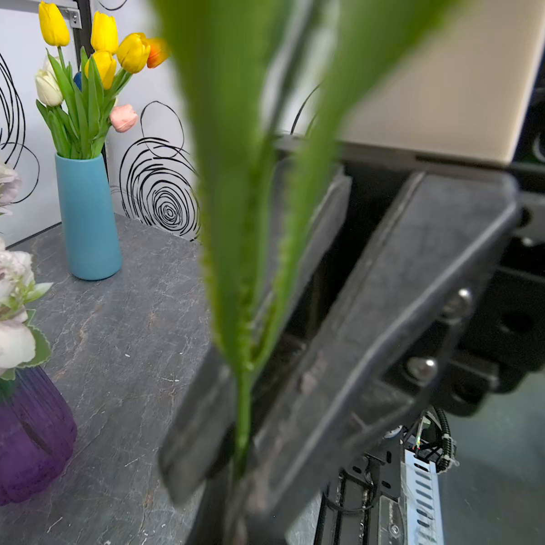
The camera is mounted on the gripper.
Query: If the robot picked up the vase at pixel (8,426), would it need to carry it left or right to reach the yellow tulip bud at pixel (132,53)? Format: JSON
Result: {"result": "right"}
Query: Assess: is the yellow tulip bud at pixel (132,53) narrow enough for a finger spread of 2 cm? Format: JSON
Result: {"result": false}
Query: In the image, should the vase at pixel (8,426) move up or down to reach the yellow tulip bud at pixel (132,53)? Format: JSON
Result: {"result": "up"}
